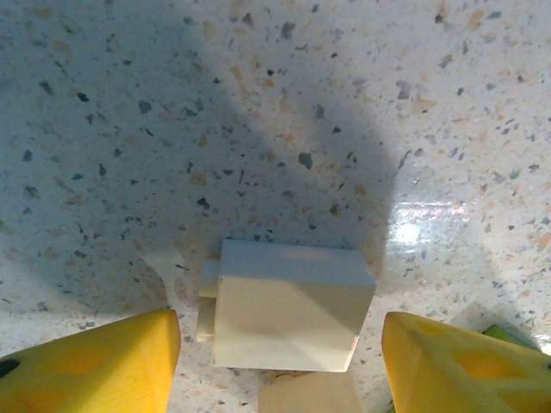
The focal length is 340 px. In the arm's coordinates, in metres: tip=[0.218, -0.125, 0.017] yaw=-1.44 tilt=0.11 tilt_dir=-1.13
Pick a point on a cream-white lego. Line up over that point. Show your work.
Cream-white lego: pixel (293, 301)
Spot straight below the gripper: (280, 329)
Error right in the picture ≈ 0.002 m
Error up in the picture ≈ 0.015 m
Picture right, in the arm's axes = (cos(yaw), sin(yaw)) = (cos(-1.44), sin(-1.44)) = (0.130, -0.991)
Picture up, in the arm's axes = (-sin(yaw), cos(yaw)) = (0.991, 0.130)
Move = error right · picture right + error up · picture up = 0.002 · (0.130, -0.991) + 0.015 · (0.991, 0.130) = (0.015, 0.000) m
New position = tip + move = (0.218, -0.125) + (0.015, 0.000) = (0.233, -0.125) m
Distance to move = √(0.015² + 0.000²) = 0.015 m
Lined up before moving (within 0.02 m)? 0.015 < 0.02, so yes
